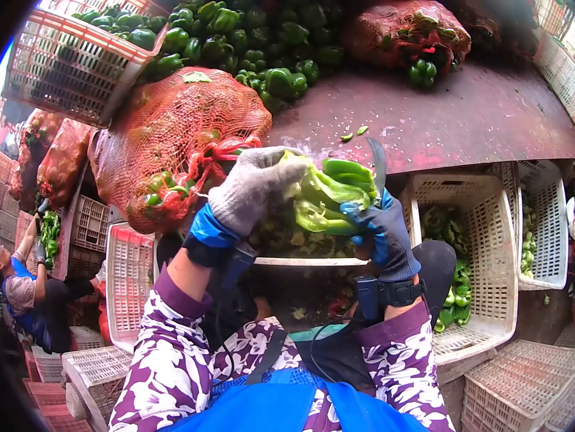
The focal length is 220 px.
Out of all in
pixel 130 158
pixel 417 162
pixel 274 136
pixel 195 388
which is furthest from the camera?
pixel 274 136

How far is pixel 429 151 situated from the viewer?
0.433m

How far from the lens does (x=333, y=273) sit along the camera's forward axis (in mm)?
777

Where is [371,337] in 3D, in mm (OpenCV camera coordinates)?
(127, 191, 290)

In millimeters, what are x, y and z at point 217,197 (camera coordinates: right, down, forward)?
(-87, -23, 262)

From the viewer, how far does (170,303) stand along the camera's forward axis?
25.9 centimetres

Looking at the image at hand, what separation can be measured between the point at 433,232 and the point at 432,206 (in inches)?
3.92

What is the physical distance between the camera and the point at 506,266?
1.285ft

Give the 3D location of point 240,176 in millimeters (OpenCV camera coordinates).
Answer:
(-56, -46, 255)

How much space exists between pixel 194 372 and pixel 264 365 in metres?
0.165

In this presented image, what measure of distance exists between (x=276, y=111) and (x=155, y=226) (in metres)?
0.417

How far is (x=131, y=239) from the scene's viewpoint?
821 mm

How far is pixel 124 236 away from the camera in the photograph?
773 mm

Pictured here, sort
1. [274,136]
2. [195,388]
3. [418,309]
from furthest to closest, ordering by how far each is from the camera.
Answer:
[274,136] → [418,309] → [195,388]

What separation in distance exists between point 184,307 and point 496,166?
3.456ft

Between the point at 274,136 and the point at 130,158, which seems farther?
the point at 274,136

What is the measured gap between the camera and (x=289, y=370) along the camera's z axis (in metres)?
0.321

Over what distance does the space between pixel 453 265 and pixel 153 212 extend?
1.665ft

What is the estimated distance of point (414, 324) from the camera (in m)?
0.249

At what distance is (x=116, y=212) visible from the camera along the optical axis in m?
0.624

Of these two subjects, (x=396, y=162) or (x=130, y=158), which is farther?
(x=396, y=162)

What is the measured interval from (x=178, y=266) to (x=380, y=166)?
0.316 metres

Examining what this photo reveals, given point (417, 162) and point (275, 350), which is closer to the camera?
point (275, 350)
